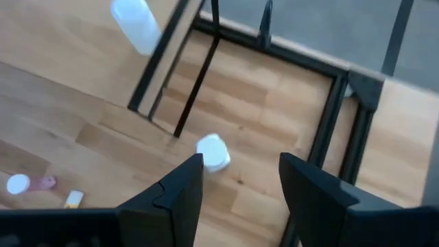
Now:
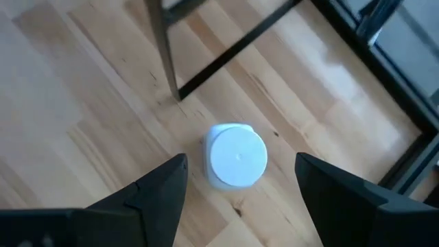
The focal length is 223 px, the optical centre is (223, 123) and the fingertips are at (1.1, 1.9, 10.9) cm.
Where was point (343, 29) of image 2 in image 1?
[251, 46]
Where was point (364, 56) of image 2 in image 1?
[271, 54]
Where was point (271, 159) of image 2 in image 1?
[244, 143]
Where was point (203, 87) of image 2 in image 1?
[186, 124]
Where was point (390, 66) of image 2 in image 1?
[288, 52]
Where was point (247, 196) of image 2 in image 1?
[240, 170]
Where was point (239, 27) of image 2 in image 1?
[191, 79]
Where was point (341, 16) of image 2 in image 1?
[244, 41]
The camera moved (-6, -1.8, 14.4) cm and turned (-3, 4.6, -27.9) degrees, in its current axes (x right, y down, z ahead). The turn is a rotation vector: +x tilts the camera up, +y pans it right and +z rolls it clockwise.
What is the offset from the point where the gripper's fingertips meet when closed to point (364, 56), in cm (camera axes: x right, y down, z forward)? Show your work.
Same point in image 1: (271, 54)
Lens distortion: small
Corrected for the turn = (271, 54) rotated by (3, -4.6, 27.9) degrees = (283, 69)
Shift in x = 283 − 364 = -81 px
Pixels from centre = 283 − 223 = 60 px
Depth = (focal length × move right − pixels from centre × move ahead) / shift = (223 × (-6) − 60 × 14.4) / (-81) = (-1338 − 864) / (-81) = -2202 / (-81) = 27.2 cm
Right of the camera ≈ 17.4 cm
Down from the camera ≈ -8.3 cm
From the fingertips = (right, down, depth) − fingertips = (17.4, -8.3, 27.2) − (1.1, 1.9, 10.9) = (16.3, -10.2, 16.3) cm
If I closed now, would that point be between the fingertips? no
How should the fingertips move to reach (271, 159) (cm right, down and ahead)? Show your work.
Same point in image 1: (244, 143)
Lens distortion: small
Corrected for the turn = (244, 143) rotated by (3, -4.6, 27.9) degrees = (218, 135)
Shift in x = 218 − 271 = -53 px
Pixels from centre = 218 − 223 = -5 px
Depth = (focal length × move right − pixels from centre × move ahead) / shift = (223 × (-6) − (-5) × 14.4) / (-53) = (-1338 − (-72)) / (-53) = -1266 / (-53) = 23.9 cm
Right of the camera = (x − centre x) × depth / focal length = (271 − 223) × 23.9 / 223 = 5.1 cm
Down from the camera = (y − centre y) × depth / focal length = (159 − 123) × 23.9 / 223 = 3.9 cm
From the fingertips = (right, down, depth) − fingertips = (5.1, 3.9, 23.9) − (1.1, 1.9, 10.9) = (4.0, 2.0, 13.0) cm
If I closed now, would that point be between the fingertips? no
